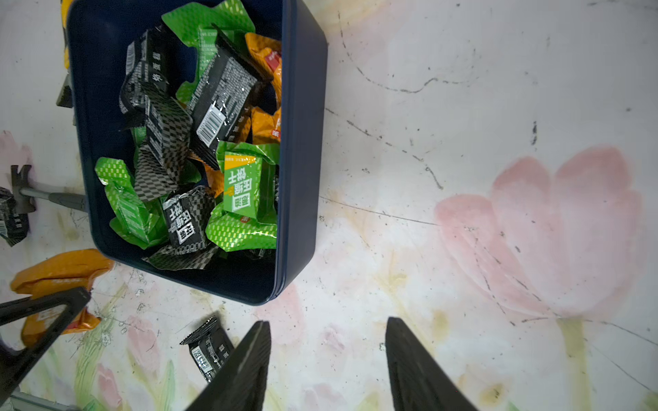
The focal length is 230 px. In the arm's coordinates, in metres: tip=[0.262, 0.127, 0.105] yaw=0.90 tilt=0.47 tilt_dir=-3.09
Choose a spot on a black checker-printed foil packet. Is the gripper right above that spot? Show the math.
Black checker-printed foil packet: pixel (209, 343)
Spot straight below the gripper: (365, 256)
Offset right in the picture ≈ -0.154 m
Offset up in the picture ≈ -0.098 m
Picture right, in the arm's axes = (cos(yaw), sin(yaw)) = (cos(0.90), sin(0.90)) = (0.622, 0.783)
Picture up, in the arm's axes = (-sin(yaw), cos(yaw)) = (-0.783, 0.622)
Move = offset right × picture right + offset up × picture up = -0.154 × (0.622, 0.783) + (-0.098) × (-0.783, 0.622) = (-0.019, -0.182) m
Goal = tip + move = (0.262, 0.127) + (-0.019, -0.182) = (0.243, -0.055) m
Length of the move = √((-0.019)² + (-0.182)²) = 0.183 m
Lined up (within 0.02 m)? 0.183 ≥ 0.02, so no
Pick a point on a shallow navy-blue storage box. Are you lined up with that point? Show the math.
Shallow navy-blue storage box: pixel (106, 23)
Spot straight below the gripper: (365, 256)
Offset right in the picture ≈ -0.203 m
Offset up in the picture ≈ 0.172 m
Picture right, in the arm's axes = (cos(yaw), sin(yaw)) = (cos(0.90), sin(0.90)) = (0.622, 0.783)
Picture up, in the arm's axes = (-sin(yaw), cos(yaw)) = (-0.783, 0.622)
Move = offset right × picture right + offset up × picture up = -0.203 × (0.622, 0.783) + 0.172 × (-0.783, 0.622) = (-0.261, -0.052) m
Goal = tip + move = (0.262, 0.127) + (-0.261, -0.052) = (0.001, 0.075) m
Length of the move = √((-0.261)² + (-0.052)²) = 0.266 m
Lined up (within 0.02 m)? 0.266 ≥ 0.02, so no
